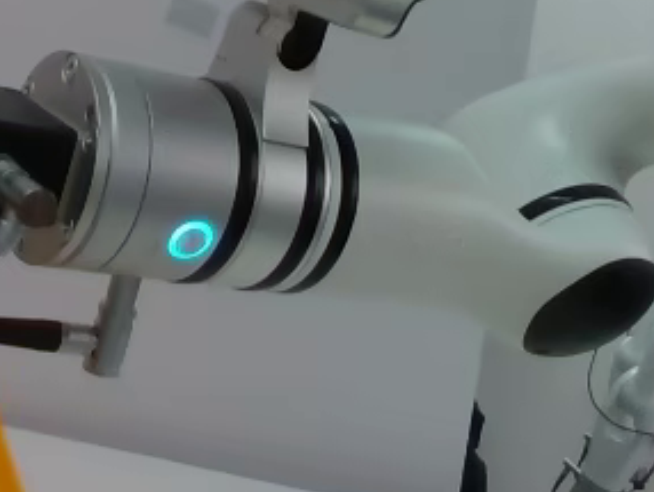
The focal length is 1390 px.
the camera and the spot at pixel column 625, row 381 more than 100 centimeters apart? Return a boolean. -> true
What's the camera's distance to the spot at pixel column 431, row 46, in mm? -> 816 millimeters
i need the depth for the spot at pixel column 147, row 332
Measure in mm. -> 838 millimeters
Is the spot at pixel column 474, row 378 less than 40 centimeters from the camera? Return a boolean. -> false
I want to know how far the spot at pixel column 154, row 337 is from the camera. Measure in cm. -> 84.2 centimeters
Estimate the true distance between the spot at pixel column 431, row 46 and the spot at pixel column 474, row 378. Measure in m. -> 0.197 meters
